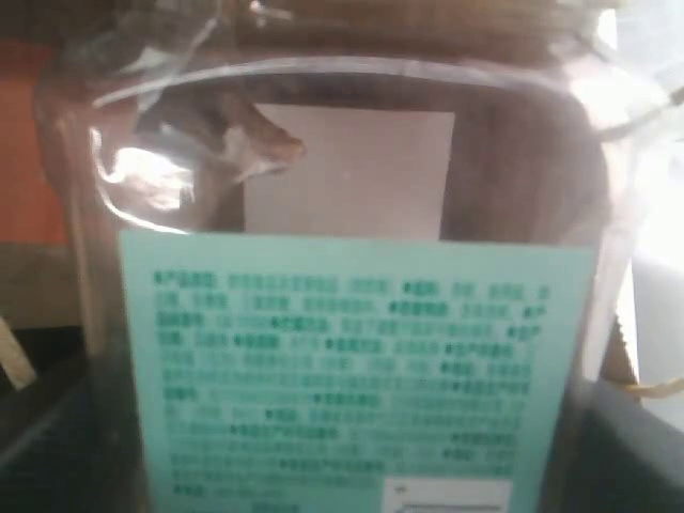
depth reading for the surface at [606, 425] (m):
0.090
true distance the surface at [55, 424] to the surface at [587, 490] (m):
0.091
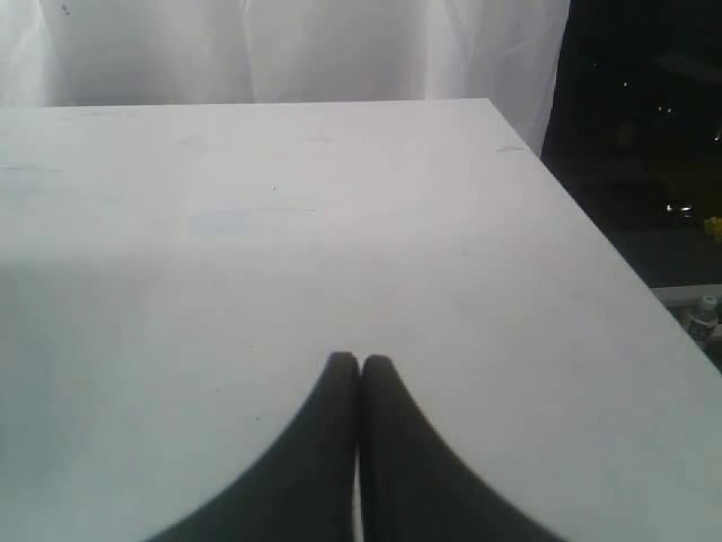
depth reading for the surface at [62, 23] (m):
0.704
true distance the surface at [590, 454] to the surface at [473, 497] (m):
0.259
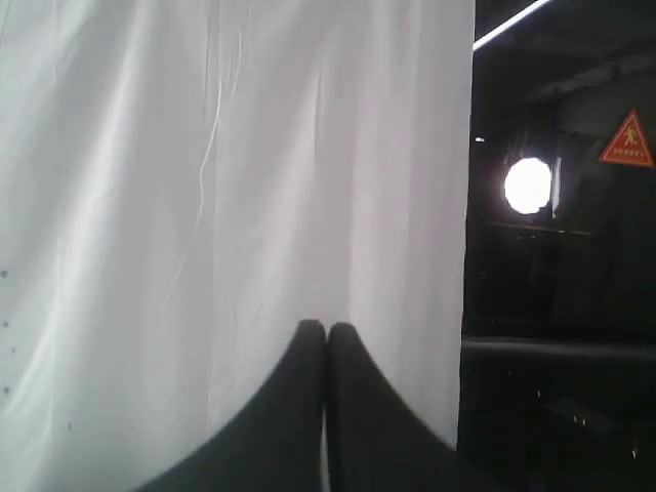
depth reading for the surface at [344, 352] (m):
0.103
true distance the surface at [359, 475] to the surface at [396, 465] (m):
0.005
